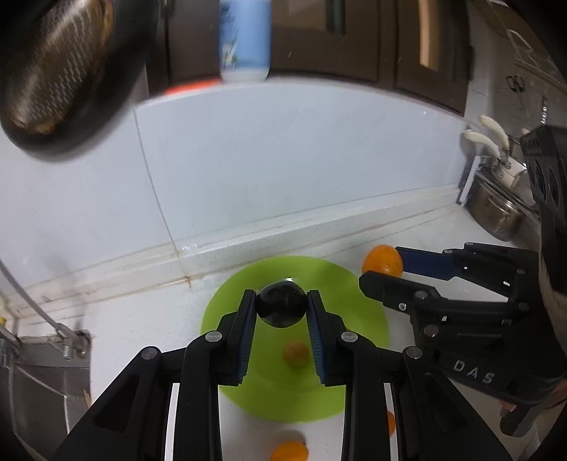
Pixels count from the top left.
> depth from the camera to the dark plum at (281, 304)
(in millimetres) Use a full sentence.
The dark plum at (281, 304) has a depth from the camera of 106 mm.
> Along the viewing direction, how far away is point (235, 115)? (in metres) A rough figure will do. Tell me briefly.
The camera sees point (235, 115) at a depth of 0.20 m.
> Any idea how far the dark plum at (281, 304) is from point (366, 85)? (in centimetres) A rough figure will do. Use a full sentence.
The Euclidean distance from the dark plum at (281, 304) to point (366, 85) measures 36 cm.
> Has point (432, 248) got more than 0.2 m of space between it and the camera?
yes
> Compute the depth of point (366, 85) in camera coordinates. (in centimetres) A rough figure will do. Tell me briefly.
The distance between the lens and point (366, 85) is 28 cm.
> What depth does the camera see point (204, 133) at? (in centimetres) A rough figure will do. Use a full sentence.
From where the picture was taken, point (204, 133) is about 20 cm away.
